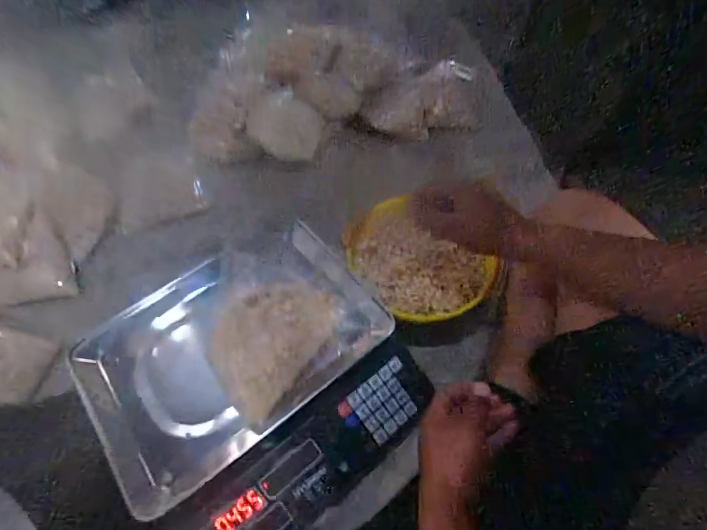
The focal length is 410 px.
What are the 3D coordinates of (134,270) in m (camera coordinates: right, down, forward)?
(-0.424, 0.010, 0.817)

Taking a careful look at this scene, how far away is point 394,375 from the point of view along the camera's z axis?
0.524 metres

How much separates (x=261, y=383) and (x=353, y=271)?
209mm

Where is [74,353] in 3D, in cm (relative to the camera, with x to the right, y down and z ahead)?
(-33.7, 10.7, 51.2)

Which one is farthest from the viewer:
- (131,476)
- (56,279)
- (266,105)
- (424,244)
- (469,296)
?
(266,105)

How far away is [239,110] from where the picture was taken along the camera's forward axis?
81.7cm

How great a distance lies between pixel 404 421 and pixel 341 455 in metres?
0.087

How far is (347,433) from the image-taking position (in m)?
0.498

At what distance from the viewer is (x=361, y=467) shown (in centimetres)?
49.0

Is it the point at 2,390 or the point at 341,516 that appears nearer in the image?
the point at 341,516

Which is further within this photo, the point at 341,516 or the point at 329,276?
the point at 329,276

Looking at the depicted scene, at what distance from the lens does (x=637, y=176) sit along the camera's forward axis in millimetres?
434

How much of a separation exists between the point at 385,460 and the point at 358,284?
0.224 meters

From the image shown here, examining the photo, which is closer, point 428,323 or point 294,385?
point 294,385

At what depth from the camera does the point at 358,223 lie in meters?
0.645

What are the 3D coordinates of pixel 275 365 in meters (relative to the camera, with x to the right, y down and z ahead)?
(-0.085, 0.109, 0.456)

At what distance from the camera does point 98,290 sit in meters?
0.760

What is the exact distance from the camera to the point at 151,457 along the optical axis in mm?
444

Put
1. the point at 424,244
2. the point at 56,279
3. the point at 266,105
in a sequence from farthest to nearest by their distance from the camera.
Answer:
the point at 266,105 → the point at 56,279 → the point at 424,244

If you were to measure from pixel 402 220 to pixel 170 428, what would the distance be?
1.374 feet

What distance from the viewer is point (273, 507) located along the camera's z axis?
0.459 meters

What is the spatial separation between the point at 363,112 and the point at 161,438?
2.233ft

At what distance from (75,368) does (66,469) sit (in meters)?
0.123
